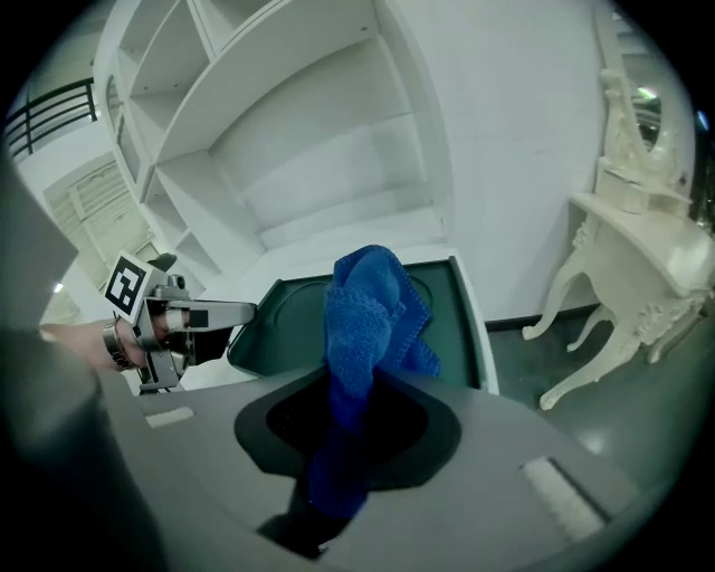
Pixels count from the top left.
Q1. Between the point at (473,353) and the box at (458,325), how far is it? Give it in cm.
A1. The box at (458,325) and the point at (473,353) are 2.5 centimeters apart.

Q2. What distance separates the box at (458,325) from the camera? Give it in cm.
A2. Relative to the camera, the box at (458,325) sits at a depth of 11.8 centimeters.

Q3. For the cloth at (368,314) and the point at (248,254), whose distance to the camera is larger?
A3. Comparing the cloth at (368,314) with the point at (248,254), the object at greater depth is the point at (248,254).

